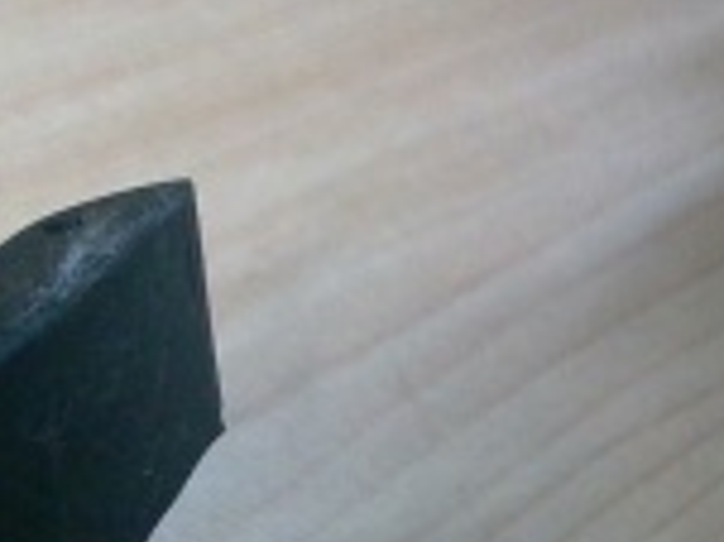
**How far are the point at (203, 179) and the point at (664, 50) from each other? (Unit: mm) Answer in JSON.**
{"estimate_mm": 70}

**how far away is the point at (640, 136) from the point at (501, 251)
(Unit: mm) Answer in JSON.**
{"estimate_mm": 28}

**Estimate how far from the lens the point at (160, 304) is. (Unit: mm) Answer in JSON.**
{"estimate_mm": 88}

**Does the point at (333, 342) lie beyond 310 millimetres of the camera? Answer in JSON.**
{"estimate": false}

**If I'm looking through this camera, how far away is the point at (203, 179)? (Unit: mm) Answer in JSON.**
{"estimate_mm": 152}

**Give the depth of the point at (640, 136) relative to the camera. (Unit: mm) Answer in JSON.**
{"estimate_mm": 146}

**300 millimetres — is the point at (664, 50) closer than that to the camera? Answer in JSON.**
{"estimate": true}

